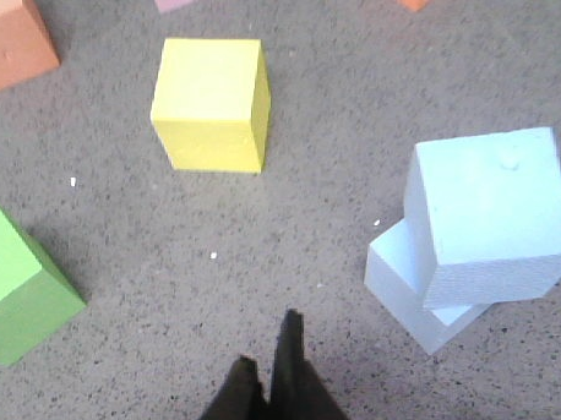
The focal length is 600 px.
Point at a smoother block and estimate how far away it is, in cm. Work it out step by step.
Position in the image: (211, 101)
Edge pixels: (208, 169), (213, 39)
Span in the image = sqrt((213 - 208)^2 + (169 - 39)^2) = 130 px
Actual span ≈ 8.2 cm
Distance from the camera = focal length * actual span / span in the image = 600 * 8.2 / 130 = 37.8 cm
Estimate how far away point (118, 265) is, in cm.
39.4
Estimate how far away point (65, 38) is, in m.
0.474
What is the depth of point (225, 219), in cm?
40.0
